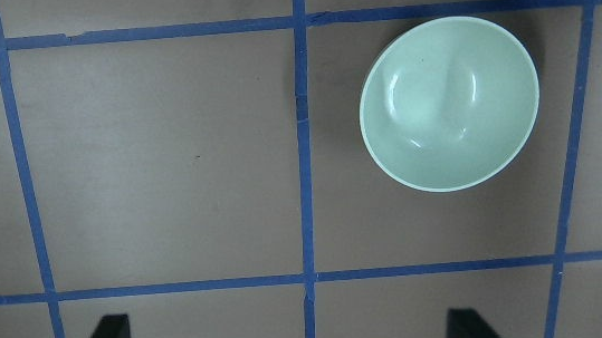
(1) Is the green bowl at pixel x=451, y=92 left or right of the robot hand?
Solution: Easy: right.
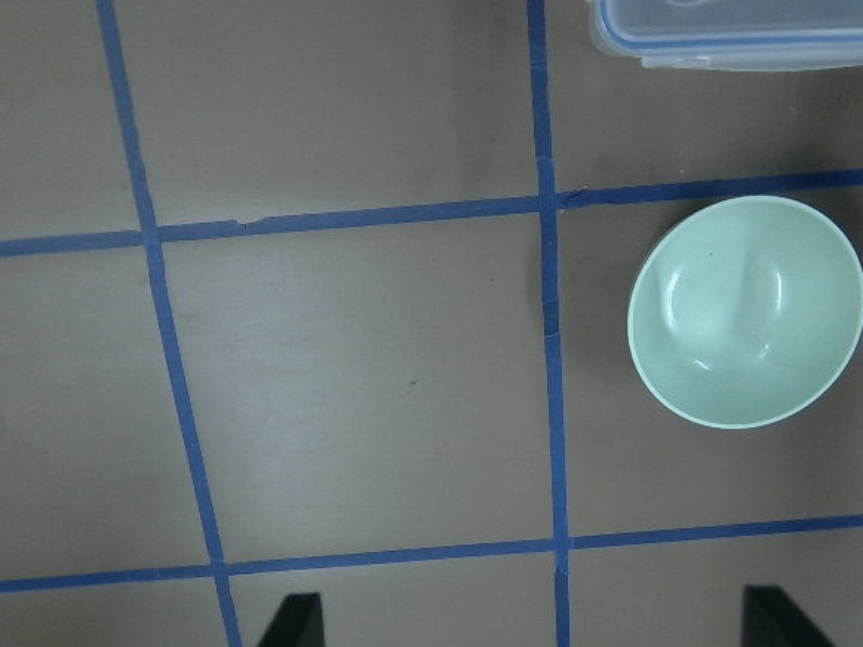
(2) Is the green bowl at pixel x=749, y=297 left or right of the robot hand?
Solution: Easy: right.
